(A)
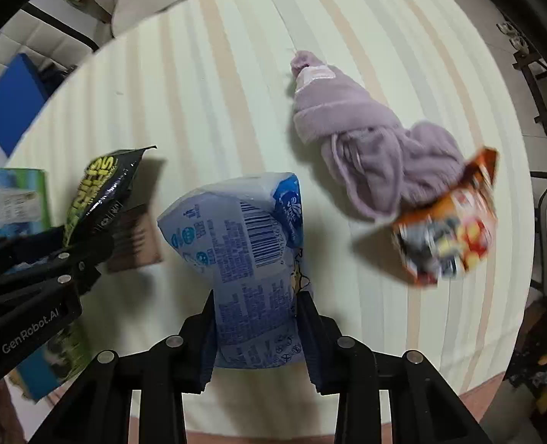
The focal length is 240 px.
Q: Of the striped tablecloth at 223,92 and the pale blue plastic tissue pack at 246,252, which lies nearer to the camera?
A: the pale blue plastic tissue pack
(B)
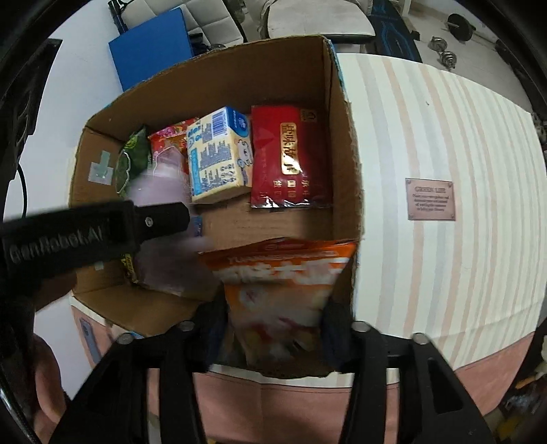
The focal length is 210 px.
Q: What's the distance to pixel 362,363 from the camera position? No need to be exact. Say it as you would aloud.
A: five centimetres
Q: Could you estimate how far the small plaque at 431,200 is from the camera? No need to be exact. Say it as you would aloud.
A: nineteen centimetres
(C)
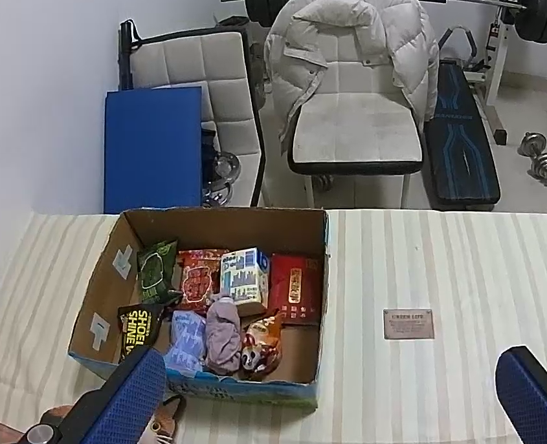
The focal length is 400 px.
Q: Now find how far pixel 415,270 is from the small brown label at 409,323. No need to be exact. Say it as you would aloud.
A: nine centimetres
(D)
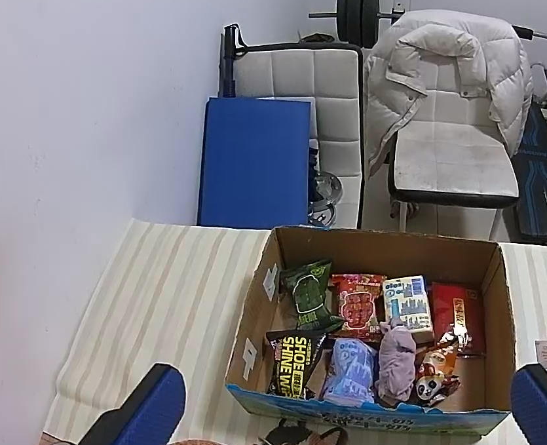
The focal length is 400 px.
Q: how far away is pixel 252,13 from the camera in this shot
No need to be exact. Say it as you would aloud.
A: one hundred twenty-three centimetres
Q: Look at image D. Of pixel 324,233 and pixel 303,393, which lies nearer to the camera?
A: pixel 303,393
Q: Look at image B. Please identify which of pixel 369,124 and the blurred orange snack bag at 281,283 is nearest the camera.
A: the blurred orange snack bag at 281,283
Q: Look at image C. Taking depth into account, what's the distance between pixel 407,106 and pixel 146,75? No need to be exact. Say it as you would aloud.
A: eighty-eight centimetres
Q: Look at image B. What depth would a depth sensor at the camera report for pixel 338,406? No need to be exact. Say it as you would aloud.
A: twenty-one centimetres
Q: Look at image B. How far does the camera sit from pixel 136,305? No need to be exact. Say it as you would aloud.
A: twenty centimetres
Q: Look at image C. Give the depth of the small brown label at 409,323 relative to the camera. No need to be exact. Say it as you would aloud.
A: fifty-three centimetres
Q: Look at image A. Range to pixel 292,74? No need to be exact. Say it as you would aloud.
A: thirteen centimetres
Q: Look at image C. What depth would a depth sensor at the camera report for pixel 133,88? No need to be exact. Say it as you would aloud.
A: one hundred thirteen centimetres
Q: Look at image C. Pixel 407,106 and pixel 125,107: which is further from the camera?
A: pixel 407,106
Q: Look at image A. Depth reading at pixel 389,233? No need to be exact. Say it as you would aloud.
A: fourteen centimetres
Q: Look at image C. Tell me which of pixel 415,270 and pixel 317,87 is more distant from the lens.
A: pixel 317,87
